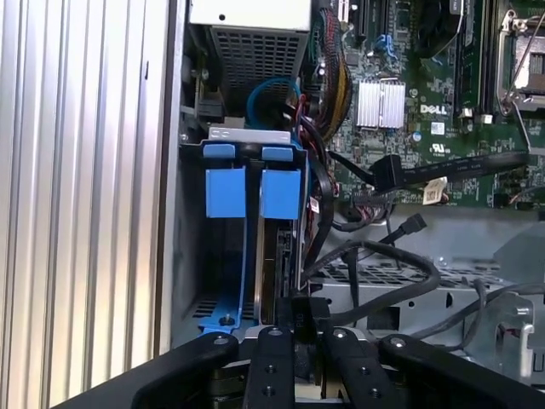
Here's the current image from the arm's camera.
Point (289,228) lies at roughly 18.7 cm from the camera.
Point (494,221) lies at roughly 33.7 cm from the camera.
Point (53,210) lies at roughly 32.7 cm from the camera.
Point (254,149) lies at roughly 18.4 cm from the camera.
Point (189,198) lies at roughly 21.0 cm from the camera.
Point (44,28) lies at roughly 32.7 cm from the camera.
